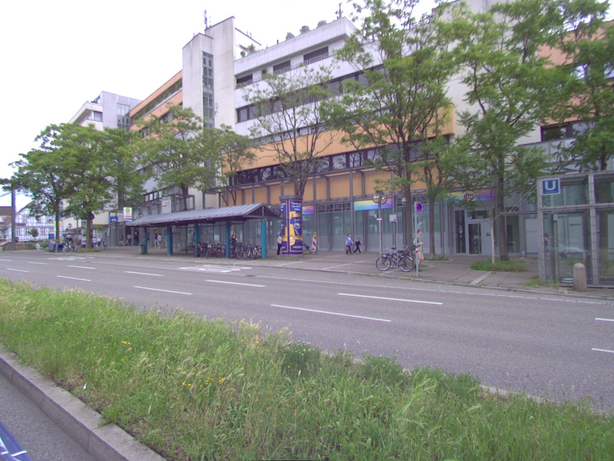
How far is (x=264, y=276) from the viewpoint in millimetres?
17893

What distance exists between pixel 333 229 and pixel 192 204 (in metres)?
17.9

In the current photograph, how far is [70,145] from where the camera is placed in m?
35.2

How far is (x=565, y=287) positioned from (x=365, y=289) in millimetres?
6113

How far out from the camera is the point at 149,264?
25760mm

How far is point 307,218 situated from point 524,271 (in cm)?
2038

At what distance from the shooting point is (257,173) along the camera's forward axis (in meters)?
43.5

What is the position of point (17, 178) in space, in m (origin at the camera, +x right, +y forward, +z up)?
(-27.10, 34.74, 4.75)

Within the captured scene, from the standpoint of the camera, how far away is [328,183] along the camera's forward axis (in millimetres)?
33745

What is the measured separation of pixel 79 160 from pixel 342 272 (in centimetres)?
3201

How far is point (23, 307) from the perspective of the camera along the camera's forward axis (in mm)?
5837

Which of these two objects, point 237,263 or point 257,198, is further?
point 257,198

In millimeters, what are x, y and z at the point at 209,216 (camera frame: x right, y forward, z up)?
(-6791, 26442, 948)

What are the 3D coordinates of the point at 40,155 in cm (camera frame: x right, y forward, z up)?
(-2458, 3434, 672)

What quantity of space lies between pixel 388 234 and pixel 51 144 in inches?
1425

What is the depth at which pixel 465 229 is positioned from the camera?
3027 cm

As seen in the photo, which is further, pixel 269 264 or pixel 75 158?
pixel 75 158

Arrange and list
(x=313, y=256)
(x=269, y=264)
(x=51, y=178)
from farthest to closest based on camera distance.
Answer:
(x=51, y=178)
(x=313, y=256)
(x=269, y=264)

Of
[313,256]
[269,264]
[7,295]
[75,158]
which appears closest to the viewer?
[7,295]

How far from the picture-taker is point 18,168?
1504 inches

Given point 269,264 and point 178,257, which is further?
point 178,257

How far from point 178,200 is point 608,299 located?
137 ft

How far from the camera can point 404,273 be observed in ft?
56.9
